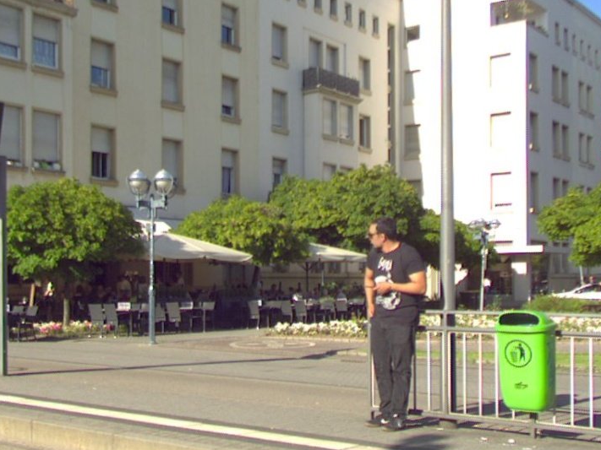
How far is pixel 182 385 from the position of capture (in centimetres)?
1022

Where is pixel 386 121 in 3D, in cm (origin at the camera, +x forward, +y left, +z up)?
(5201, -505, 600)

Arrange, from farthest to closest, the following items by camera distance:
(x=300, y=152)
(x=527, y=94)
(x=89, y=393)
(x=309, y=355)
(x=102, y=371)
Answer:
(x=527, y=94) → (x=300, y=152) → (x=309, y=355) → (x=102, y=371) → (x=89, y=393)

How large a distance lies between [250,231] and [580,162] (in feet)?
114

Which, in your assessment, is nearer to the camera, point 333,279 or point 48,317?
point 48,317

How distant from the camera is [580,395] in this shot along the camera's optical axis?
20.9 feet

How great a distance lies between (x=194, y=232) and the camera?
95.0 feet

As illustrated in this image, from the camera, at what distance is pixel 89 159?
104 ft

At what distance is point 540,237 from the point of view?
50019 millimetres

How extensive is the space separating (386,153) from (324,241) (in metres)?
14.3

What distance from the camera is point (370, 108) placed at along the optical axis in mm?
49903

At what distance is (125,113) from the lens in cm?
3351

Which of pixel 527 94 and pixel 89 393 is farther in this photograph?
pixel 527 94

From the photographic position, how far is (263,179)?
1610 inches

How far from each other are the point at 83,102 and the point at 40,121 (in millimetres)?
2892

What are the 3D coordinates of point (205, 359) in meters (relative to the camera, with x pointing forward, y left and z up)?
(15.43, 1.77, -2.42)

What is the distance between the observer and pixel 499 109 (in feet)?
162

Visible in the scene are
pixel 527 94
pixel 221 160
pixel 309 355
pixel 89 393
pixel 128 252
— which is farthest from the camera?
pixel 527 94

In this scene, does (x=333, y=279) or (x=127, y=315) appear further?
(x=333, y=279)

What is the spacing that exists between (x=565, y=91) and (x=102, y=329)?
39635 mm

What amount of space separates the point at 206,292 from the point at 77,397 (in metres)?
22.2

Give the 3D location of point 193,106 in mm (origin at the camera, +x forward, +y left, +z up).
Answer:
(36970, 4724, 5034)

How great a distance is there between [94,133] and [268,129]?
11.2m
